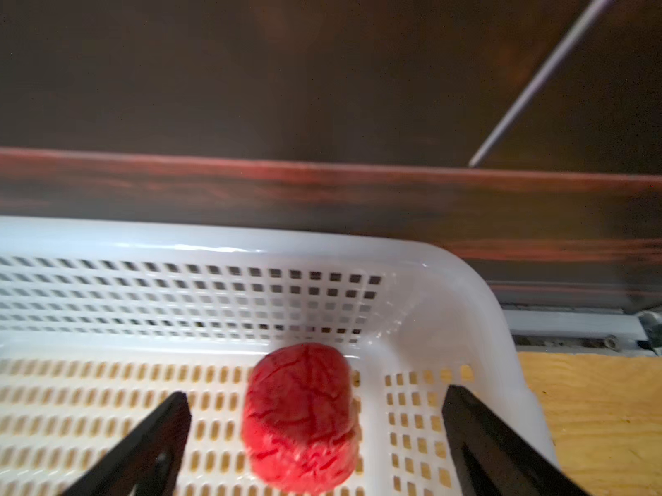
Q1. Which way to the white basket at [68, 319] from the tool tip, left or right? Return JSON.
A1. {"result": "left"}

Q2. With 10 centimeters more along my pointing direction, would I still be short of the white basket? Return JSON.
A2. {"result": false}

